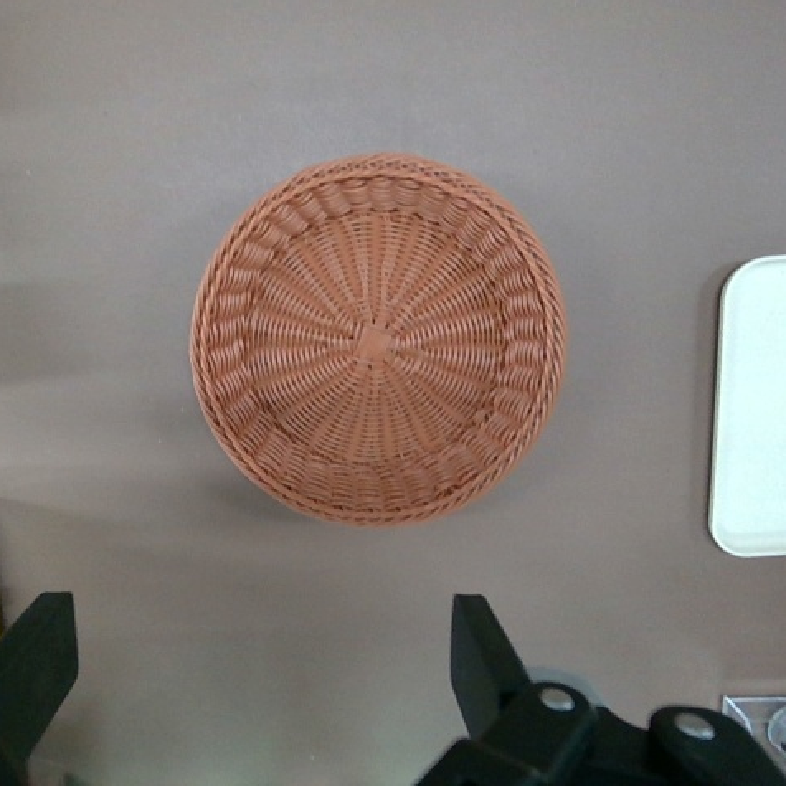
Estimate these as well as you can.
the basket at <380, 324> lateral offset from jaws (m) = 0.068 to the right
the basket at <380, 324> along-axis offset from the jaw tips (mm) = 385
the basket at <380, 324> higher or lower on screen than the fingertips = higher
